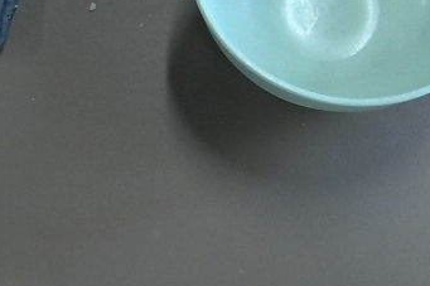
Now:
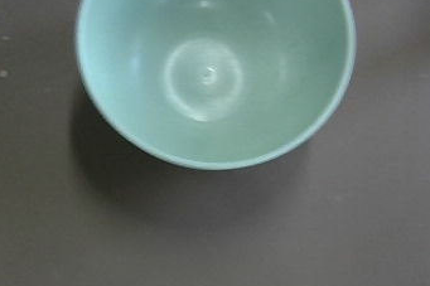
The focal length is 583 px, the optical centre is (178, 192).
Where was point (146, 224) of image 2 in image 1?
[256, 179]
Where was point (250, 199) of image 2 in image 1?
[377, 152]
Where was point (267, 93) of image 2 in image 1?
[402, 27]
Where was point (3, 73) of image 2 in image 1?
[92, 6]
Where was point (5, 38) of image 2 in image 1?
out of view
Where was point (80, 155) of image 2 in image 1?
[179, 98]
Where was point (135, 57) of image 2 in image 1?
out of view
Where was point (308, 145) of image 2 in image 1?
out of view
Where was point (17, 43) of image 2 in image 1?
out of view
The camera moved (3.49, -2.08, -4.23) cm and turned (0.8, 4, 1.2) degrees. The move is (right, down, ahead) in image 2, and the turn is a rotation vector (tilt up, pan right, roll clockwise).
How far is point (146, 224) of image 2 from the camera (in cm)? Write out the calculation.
Match in image 1: (256, 179)
Lens distortion: small
With the camera's turn undone = (256, 179) rotated by (-0.8, -4, -1.2) degrees = (215, 186)
Disparity in x = 215 - 146 = 69 px
Pixels from centre = 215 - 178 = 37 px
Depth = (focal length * move right - pixels from centre * move ahead) / disparity = (583 * 3.49 - 37 * (-4.23)) / 69 = (2034.67 - (-156.51)) / 69 = 2191.18 / 69 = 31.8 cm
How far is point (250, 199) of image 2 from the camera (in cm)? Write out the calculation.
Match in image 1: (377, 152)
Lens distortion: small
With the camera's turn undone = (377, 152) rotated by (-0.8, -4, -1.2) degrees = (332, 157)
Disparity in x = 332 - 250 = 82 px
Pixels from centre = 332 - 178 = 154 px
Depth = (focal length * move right - pixels from centre * move ahead) / disparity = (583 * 3.49 - 154 * (-4.23)) / 82 = (2034.67 - (-651.42)) / 82 = 2686.09 / 82 = 32.8 cm
